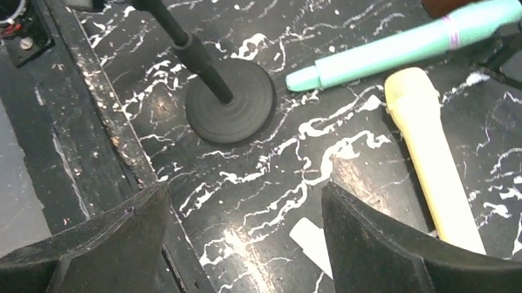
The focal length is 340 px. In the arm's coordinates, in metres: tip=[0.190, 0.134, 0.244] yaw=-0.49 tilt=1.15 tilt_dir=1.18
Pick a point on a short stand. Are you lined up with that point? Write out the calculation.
Short stand: pixel (230, 102)
Spot straight below the gripper: (290, 220)
Offset right in the picture ~ -0.064 m
Offset up in the picture ~ 0.133 m
Picture right, in the arm's axes = (cos(yaw), sin(yaw)) = (cos(-0.49), sin(-0.49)) = (0.882, -0.471)
Picture up, in the arm's axes = (-sin(yaw), cos(yaw)) = (0.471, 0.882)
Move = offset right * picture right + offset up * picture up = -0.064 * (0.882, -0.471) + 0.133 * (0.471, 0.882) = (0.006, 0.147) m
Target = tip + move = (0.190, 0.134) + (0.006, 0.147) = (0.196, 0.281) m
Length of the move = sqrt(0.006**2 + 0.147**2) = 0.147 m
Lined up (within 0.02 m)? 0.147 >= 0.02, so no
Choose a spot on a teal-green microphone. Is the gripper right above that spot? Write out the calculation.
Teal-green microphone: pixel (470, 23)
Spot straight below the gripper: (290, 220)
Offset right in the picture ~ 0.185 m
Offset up in the picture ~ 0.184 m
Picture right, in the arm's axes = (cos(yaw), sin(yaw)) = (cos(-0.49), sin(-0.49)) = (0.882, -0.471)
Picture up, in the arm's axes = (-sin(yaw), cos(yaw)) = (0.471, 0.882)
Move = offset right * picture right + offset up * picture up = 0.185 * (0.882, -0.471) + 0.184 * (0.471, 0.882) = (0.250, 0.075) m
Target = tip + move = (0.190, 0.134) + (0.250, 0.075) = (0.440, 0.209) m
Length of the move = sqrt(0.250**2 + 0.075**2) = 0.261 m
Lined up (within 0.02 m)? 0.261 >= 0.02, so no
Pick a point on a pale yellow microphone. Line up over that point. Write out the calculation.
Pale yellow microphone: pixel (410, 93)
Spot straight below the gripper: (290, 220)
Offset right in the picture ~ 0.120 m
Offset up in the picture ~ 0.113 m
Picture right, in the arm's axes = (cos(yaw), sin(yaw)) = (cos(-0.49), sin(-0.49)) = (0.882, -0.471)
Picture up, in the arm's axes = (-sin(yaw), cos(yaw)) = (0.471, 0.882)
Move = offset right * picture right + offset up * picture up = 0.120 * (0.882, -0.471) + 0.113 * (0.471, 0.882) = (0.159, 0.043) m
Target = tip + move = (0.190, 0.134) + (0.159, 0.043) = (0.349, 0.177) m
Length of the move = sqrt(0.159**2 + 0.043**2) = 0.165 m
Lined up to begin with (within 0.02 m)? 0.165 >= 0.02, so no
